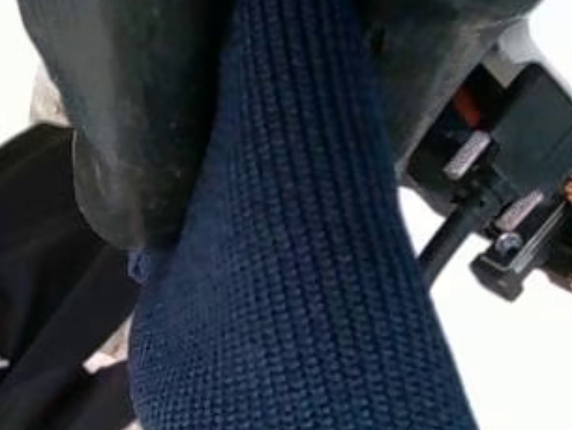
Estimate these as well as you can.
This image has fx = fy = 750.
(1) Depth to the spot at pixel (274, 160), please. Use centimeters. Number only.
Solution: 5.8
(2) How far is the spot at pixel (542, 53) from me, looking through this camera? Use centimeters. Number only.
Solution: 16.5
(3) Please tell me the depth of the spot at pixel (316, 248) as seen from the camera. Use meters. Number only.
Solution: 0.058
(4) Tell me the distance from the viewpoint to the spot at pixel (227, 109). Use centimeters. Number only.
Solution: 6.2
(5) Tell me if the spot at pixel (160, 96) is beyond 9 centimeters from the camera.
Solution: No
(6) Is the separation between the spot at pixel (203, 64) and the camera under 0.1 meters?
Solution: Yes
